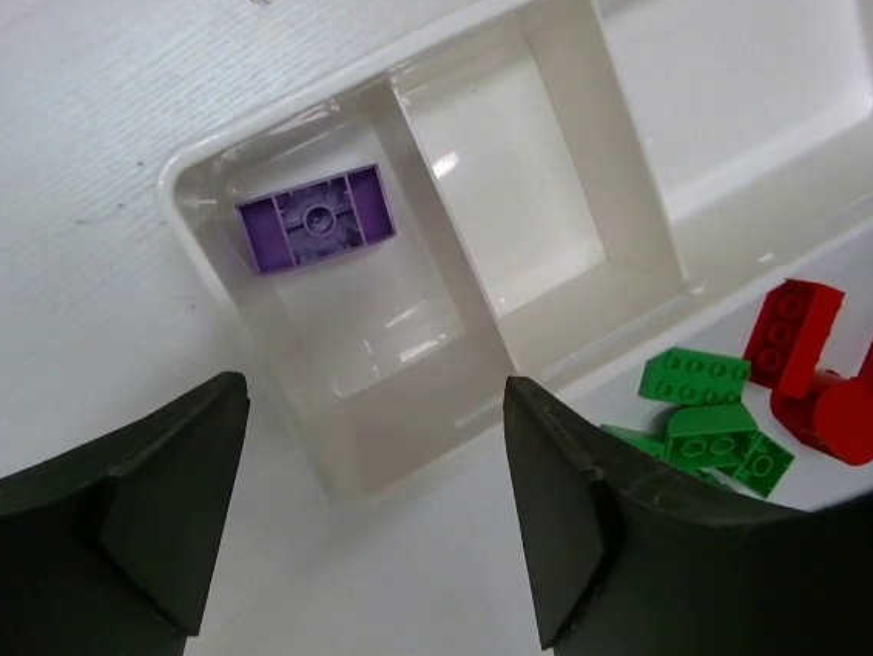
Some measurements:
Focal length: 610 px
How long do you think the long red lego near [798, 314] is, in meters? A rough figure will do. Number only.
0.06
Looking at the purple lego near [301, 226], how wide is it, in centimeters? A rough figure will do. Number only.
3
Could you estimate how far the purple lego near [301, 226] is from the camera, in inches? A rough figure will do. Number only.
10
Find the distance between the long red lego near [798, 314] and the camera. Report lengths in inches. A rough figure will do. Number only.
13
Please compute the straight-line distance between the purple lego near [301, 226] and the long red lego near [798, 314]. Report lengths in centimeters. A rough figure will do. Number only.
28
